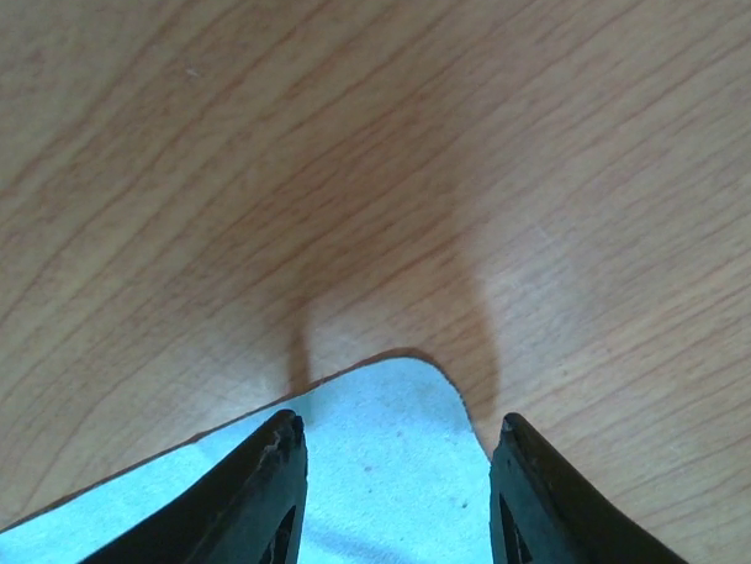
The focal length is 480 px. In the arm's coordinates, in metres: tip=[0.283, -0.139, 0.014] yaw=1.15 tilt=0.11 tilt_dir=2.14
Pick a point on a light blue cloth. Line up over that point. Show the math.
Light blue cloth: pixel (398, 489)
Where the gripper would land: (400, 410)
Error right in the image ≈ 0.000 m
Error up in the image ≈ -0.022 m
Image right, in the arm's axes = (cos(yaw), sin(yaw)) = (cos(1.15), sin(1.15)) = (0.408, 0.913)
Image up, in the arm's axes = (-sin(yaw), cos(yaw)) = (-0.913, 0.408)
Move = error right × image right + error up × image up = 0.000 × (0.408, 0.913) + (-0.022) × (-0.913, 0.408) = (0.020, -0.009) m
Goal = tip + move = (0.283, -0.139) + (0.020, -0.009) = (0.303, -0.148) m
Length of the move = √(0.020² + (-0.009)²) = 0.022 m
Already lined up (within 0.02 m)? 0.022 ≥ 0.02, so no
